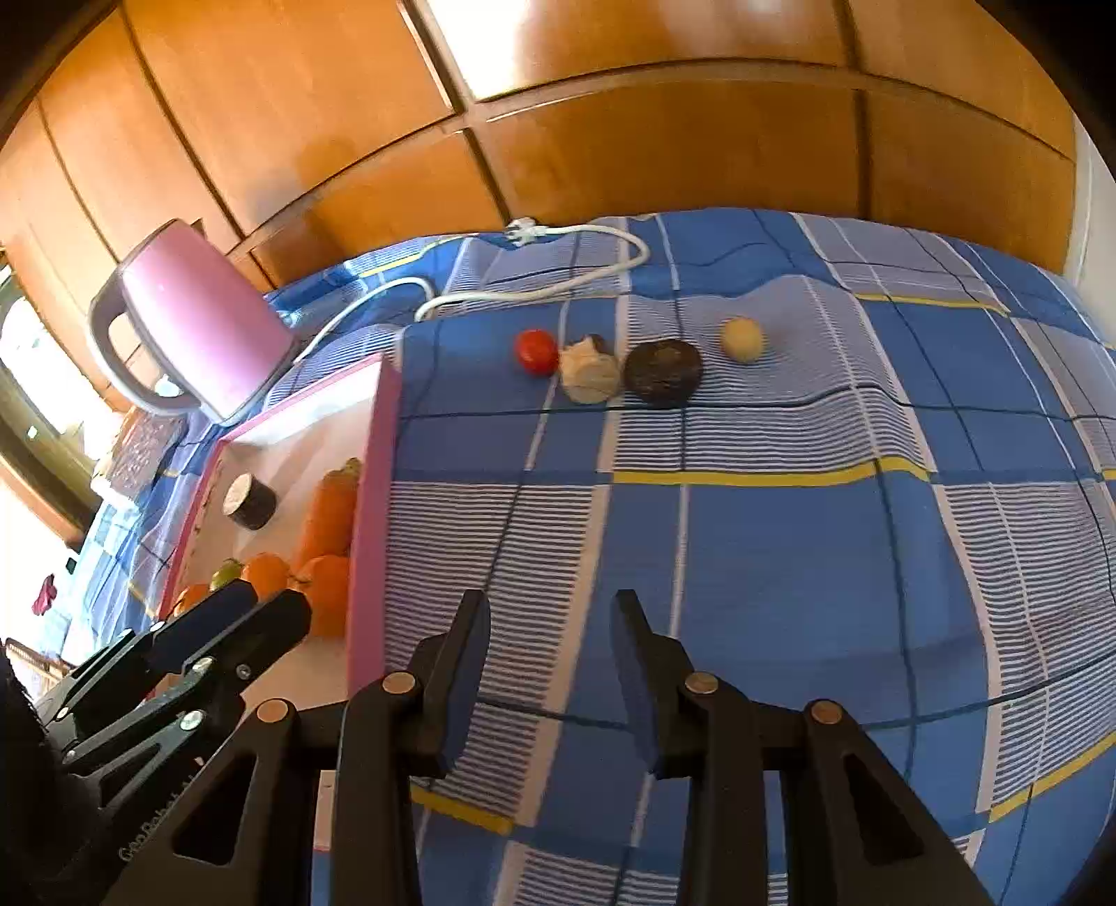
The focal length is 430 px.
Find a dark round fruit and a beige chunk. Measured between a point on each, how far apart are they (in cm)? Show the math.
Dark round fruit: pixel (663, 372), depth ≈ 20.2 cm
Beige chunk: pixel (590, 377), depth ≈ 21.7 cm
Difference in the image plane ≈ 3.5 cm
Depth difference = 21.7 - 20.2 = 1.5 cm
Straight-line distance = √(difference in the image plane² + depth difference²) = √(3.5² + 1.5²) = 3.8 cm
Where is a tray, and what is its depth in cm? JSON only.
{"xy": [374, 488], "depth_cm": 20.9}
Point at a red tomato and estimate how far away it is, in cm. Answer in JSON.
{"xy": [536, 351], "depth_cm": 24.5}
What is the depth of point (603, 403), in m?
0.229
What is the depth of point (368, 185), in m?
0.366
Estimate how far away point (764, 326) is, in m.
0.222
